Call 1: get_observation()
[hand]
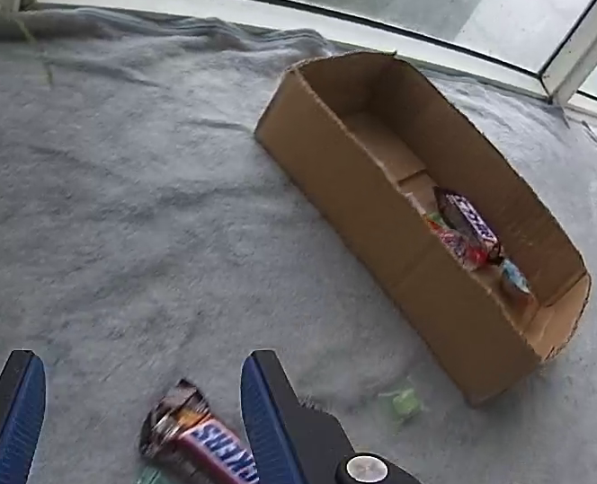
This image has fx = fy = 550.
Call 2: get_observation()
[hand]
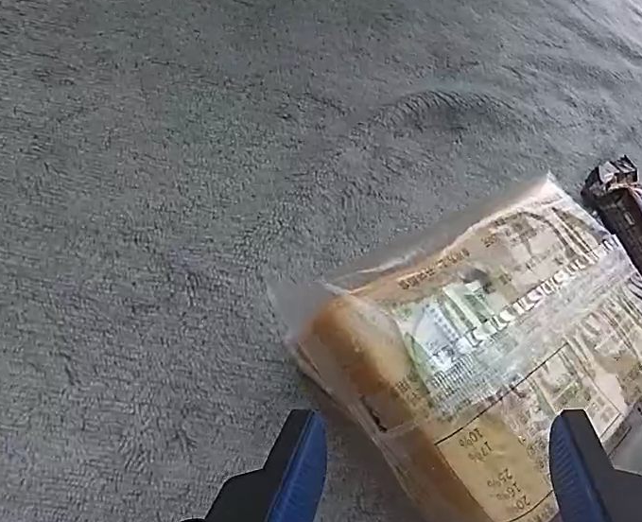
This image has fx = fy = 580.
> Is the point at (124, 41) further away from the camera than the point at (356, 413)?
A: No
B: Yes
B
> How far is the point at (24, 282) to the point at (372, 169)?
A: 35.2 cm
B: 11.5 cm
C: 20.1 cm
B
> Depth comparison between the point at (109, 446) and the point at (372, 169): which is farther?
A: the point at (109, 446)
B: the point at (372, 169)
B
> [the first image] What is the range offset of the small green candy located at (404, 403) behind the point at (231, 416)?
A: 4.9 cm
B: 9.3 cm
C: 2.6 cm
A
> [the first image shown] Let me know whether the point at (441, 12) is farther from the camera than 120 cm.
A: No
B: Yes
A
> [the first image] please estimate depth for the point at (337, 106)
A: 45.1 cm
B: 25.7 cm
A
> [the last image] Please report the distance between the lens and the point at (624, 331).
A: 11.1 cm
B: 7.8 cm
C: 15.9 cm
C
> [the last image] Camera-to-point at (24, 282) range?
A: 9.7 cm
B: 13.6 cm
B
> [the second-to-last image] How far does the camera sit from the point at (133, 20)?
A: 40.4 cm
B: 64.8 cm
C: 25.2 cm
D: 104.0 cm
A
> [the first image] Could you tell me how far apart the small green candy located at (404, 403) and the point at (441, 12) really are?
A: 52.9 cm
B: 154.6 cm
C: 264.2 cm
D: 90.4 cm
A
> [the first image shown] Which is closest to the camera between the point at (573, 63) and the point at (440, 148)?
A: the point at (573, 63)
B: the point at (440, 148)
B
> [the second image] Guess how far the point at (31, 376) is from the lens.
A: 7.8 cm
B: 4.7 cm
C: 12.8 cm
C
